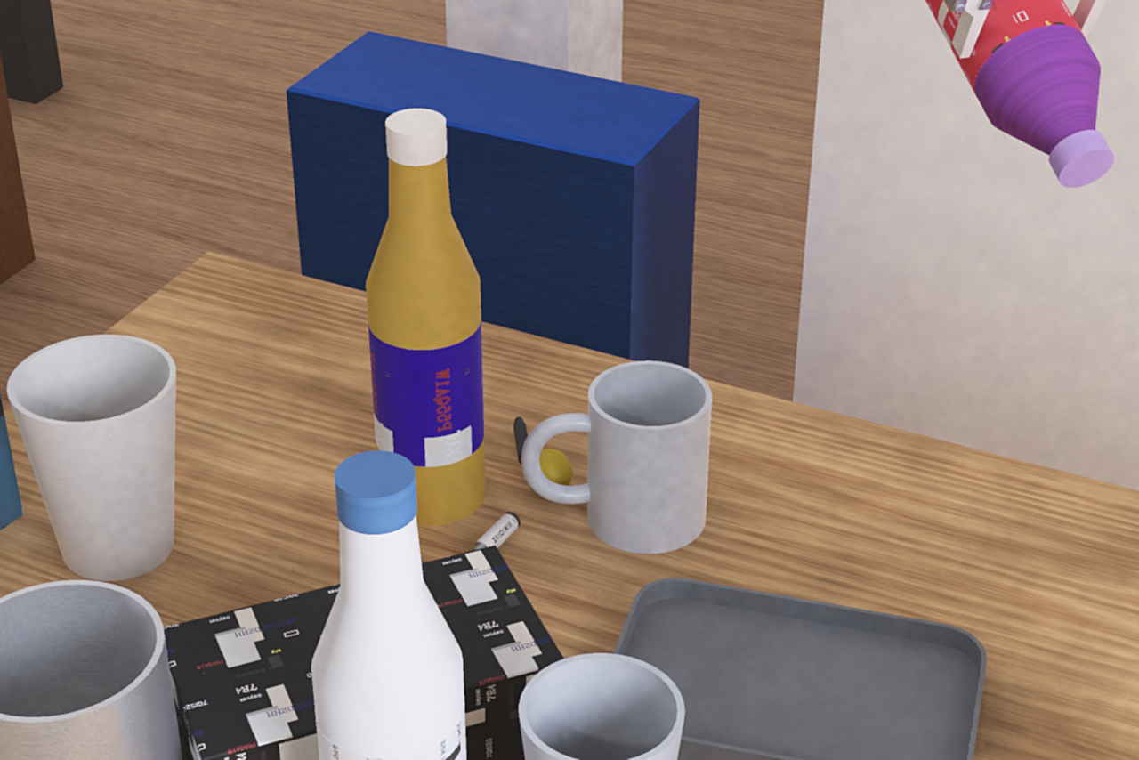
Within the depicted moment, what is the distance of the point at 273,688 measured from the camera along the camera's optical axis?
874 mm

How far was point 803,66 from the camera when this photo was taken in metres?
3.87

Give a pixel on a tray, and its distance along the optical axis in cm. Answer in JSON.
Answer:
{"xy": [806, 675], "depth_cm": 97.0}

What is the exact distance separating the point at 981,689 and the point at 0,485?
52.9cm

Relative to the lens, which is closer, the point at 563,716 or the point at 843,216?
the point at 563,716

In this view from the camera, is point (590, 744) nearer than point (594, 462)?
Yes

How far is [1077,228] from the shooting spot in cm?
226.8

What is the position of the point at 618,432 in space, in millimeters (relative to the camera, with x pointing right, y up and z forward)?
(26, -27, 1018)

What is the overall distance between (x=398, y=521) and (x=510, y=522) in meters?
0.34

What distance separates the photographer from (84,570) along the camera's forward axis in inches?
40.71

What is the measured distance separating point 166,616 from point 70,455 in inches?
3.94

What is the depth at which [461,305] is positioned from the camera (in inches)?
39.72

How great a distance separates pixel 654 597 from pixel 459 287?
19.0cm

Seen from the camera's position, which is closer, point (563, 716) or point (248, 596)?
point (563, 716)

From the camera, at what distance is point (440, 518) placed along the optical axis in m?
1.07

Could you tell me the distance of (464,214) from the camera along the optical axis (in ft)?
7.74

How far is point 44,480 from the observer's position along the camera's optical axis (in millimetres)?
1001

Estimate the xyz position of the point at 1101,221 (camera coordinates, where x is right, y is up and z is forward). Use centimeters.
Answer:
(61.3, 18.3, 225.0)
